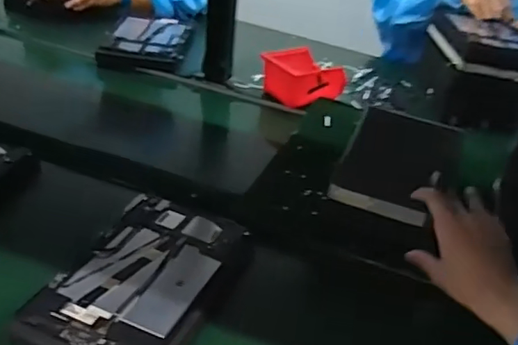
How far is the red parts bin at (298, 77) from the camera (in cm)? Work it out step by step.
Edges: (262, 79), (347, 80)
Actual span ≈ 16.0 cm
Apparent span = √((347 - 262)² + (80 - 79)²) = 85 px
Focal length ≈ 530 px
Distance = focal length · actual span / apparent span = 530 · 16.0 / 85 = 99.8 cm
